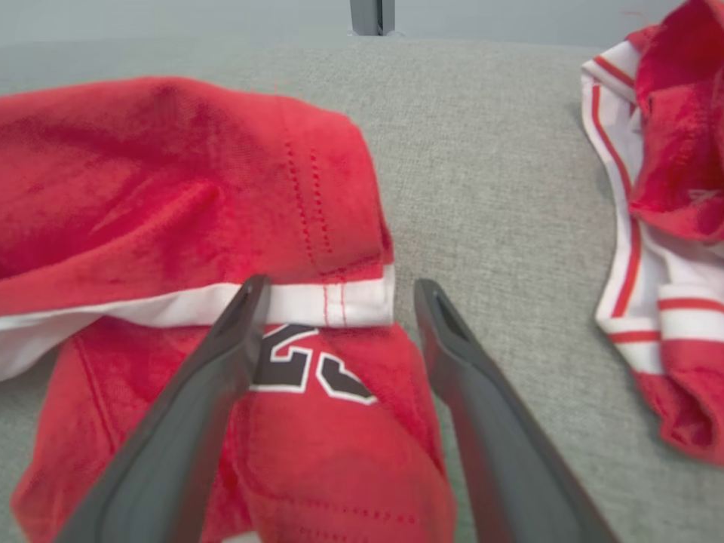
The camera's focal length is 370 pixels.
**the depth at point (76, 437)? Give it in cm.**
9.9 cm

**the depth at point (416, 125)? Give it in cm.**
19.2 cm

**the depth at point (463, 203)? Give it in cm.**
15.7 cm

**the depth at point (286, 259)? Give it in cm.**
10.1 cm

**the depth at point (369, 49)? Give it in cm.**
26.2 cm

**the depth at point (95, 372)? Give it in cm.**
10.7 cm

